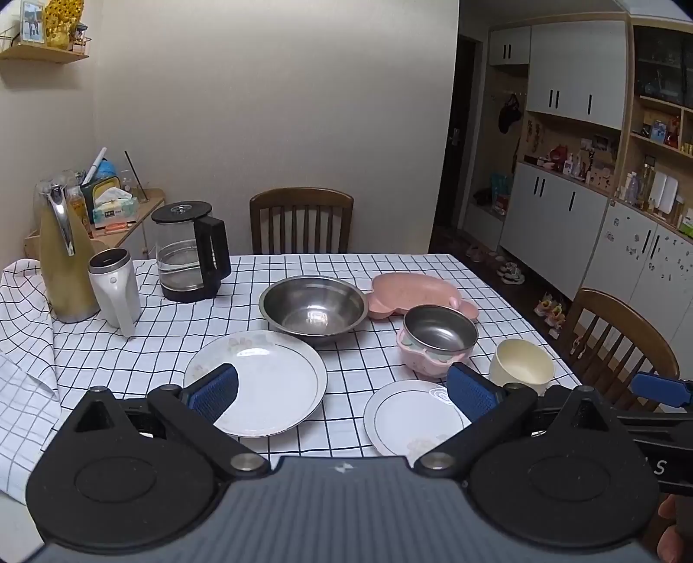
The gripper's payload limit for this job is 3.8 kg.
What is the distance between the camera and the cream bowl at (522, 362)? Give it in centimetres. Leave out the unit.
49.9
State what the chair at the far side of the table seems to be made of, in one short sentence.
The chair seems to be made of wood.
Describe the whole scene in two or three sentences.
A dining table with a white and black checked cloth holds plates, metal bowls, a pink dish, a cup, a pitcher and a jug. Wooden chairs stand around it, and white cabinets with open shelves line the right side of the room. Dark gripper parts with blue pads appear in the foreground.
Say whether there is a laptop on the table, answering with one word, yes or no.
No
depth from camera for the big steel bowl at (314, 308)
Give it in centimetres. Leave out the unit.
62.3
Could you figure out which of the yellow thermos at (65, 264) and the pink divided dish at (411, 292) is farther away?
pink divided dish
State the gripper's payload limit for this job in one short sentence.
The payload limit is 3.8 kg.
